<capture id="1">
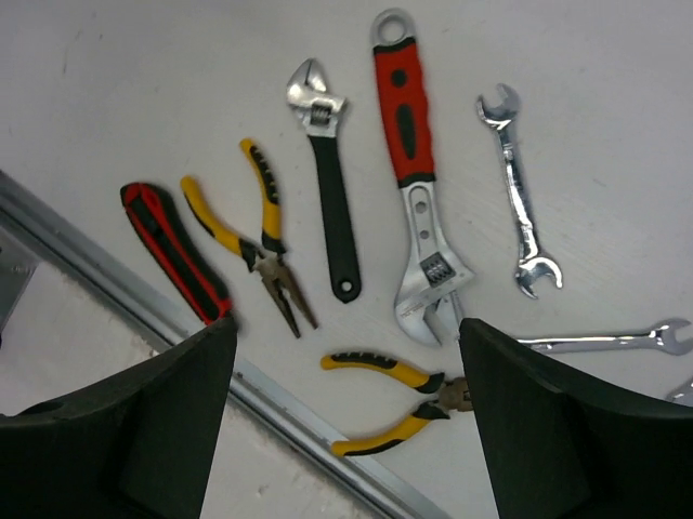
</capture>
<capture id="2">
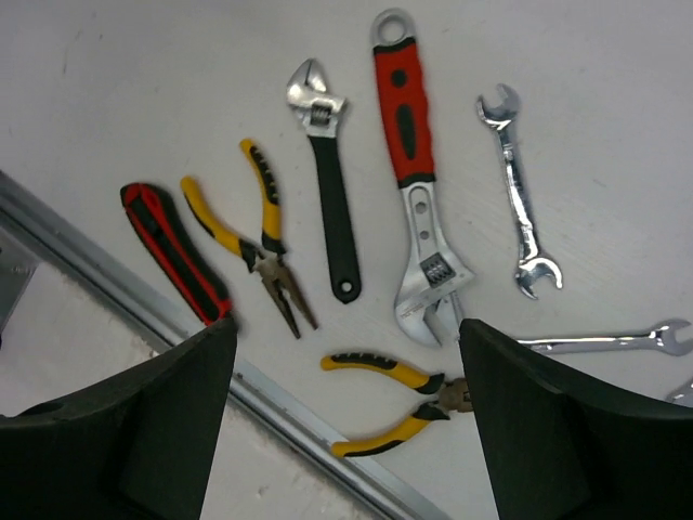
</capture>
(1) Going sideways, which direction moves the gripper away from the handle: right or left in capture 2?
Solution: right
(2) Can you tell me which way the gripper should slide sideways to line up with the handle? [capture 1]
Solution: left
